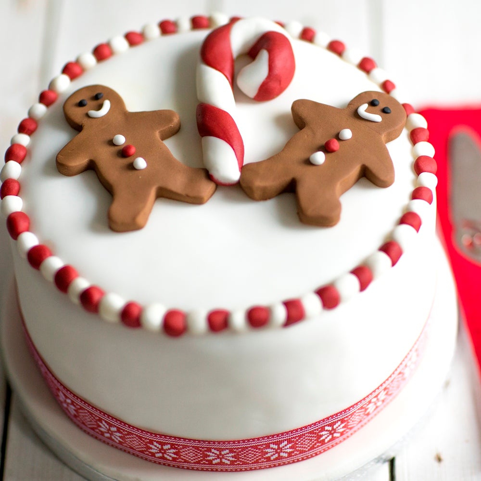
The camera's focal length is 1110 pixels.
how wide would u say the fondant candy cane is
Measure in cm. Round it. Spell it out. four centimetres
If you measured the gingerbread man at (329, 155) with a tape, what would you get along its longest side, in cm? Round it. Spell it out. eight centimetres
